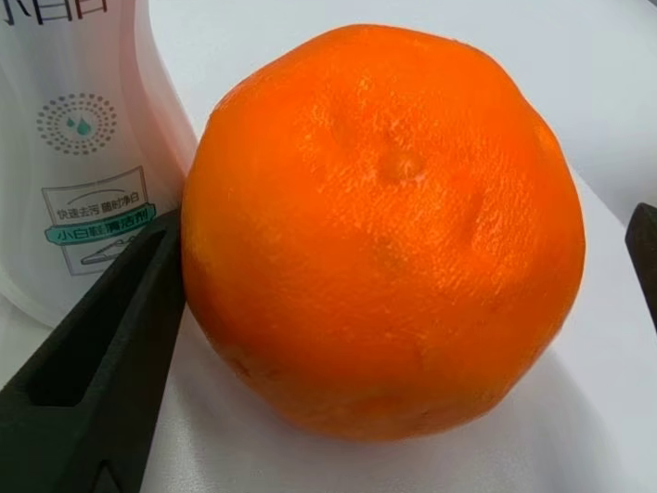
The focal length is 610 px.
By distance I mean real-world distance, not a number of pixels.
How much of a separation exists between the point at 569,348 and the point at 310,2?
18.4 cm

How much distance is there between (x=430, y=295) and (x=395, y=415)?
24 millimetres

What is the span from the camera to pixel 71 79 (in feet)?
0.318

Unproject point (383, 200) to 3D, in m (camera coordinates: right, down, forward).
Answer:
(0.009, -0.007, 0.095)

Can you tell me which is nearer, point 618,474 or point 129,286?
point 129,286

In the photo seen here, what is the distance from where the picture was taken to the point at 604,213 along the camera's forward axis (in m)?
0.220

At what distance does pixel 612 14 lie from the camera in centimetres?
31.6

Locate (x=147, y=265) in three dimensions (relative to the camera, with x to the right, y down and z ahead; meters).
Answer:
(-0.033, 0.003, 0.109)

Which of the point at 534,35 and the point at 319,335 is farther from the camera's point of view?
the point at 534,35

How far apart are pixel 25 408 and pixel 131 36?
2.44 inches

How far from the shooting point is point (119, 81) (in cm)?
10.3

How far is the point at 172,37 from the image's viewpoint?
239 millimetres

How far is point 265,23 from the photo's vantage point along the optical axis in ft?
0.834

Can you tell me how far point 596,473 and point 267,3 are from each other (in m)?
0.221

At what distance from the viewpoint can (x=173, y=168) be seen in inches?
5.03

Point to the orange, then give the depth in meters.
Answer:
(382, 228), 0.093 meters

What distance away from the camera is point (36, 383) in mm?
81

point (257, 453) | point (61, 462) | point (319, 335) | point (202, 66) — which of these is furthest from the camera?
point (202, 66)
